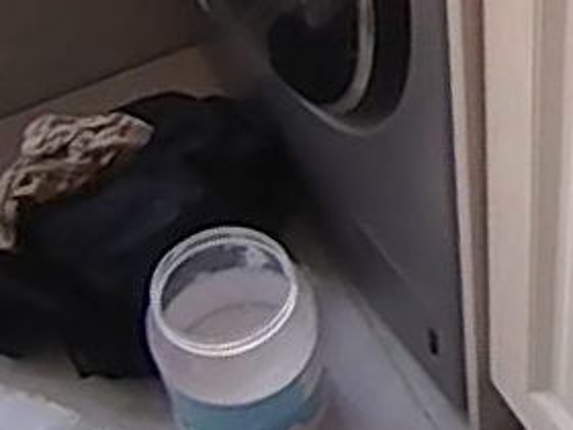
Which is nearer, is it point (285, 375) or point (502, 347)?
point (502, 347)

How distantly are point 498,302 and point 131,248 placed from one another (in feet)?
1.086

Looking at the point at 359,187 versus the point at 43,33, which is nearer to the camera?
the point at 359,187

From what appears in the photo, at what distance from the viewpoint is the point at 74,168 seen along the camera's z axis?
109.6 centimetres

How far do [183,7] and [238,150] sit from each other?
0.955ft

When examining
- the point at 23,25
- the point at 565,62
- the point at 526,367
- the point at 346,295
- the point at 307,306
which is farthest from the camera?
the point at 23,25

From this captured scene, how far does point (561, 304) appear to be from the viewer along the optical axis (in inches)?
31.19

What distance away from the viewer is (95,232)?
1.093 meters

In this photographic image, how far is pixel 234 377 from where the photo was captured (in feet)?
3.338

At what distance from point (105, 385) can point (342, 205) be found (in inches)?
10.66

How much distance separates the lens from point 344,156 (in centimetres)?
110.1

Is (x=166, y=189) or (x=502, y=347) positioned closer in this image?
(x=502, y=347)

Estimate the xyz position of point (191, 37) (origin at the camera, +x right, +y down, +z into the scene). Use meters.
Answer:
(-0.109, -0.203, 1.401)

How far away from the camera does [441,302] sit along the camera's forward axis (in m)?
0.989

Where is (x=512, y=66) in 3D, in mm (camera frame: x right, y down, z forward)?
(132, -87, 708)

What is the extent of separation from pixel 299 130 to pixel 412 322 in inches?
8.25

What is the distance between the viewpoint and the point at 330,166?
3.672 ft

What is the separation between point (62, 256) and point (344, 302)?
0.259 m

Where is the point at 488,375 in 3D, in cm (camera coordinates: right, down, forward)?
(15.8, 12.6, 96.5)

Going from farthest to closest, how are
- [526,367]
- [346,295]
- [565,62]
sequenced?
[346,295], [526,367], [565,62]

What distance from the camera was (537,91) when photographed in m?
0.695

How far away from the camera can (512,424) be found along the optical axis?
98.0cm

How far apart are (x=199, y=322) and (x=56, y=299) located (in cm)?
13.6
